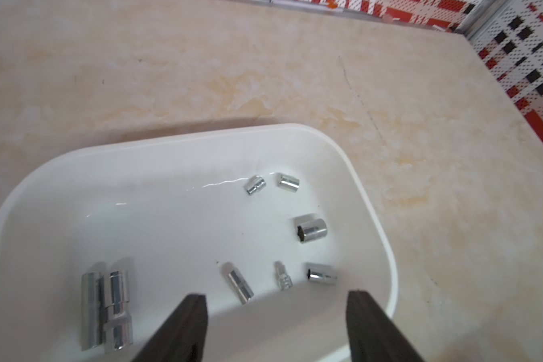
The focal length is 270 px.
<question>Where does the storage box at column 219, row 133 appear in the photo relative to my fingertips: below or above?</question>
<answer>Above.</answer>
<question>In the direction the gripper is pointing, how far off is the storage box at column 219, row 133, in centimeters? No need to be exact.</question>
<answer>Approximately 14 centimeters.</answer>
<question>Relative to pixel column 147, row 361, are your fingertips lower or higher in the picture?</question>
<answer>Higher.</answer>
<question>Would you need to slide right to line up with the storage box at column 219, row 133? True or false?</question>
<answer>False.</answer>
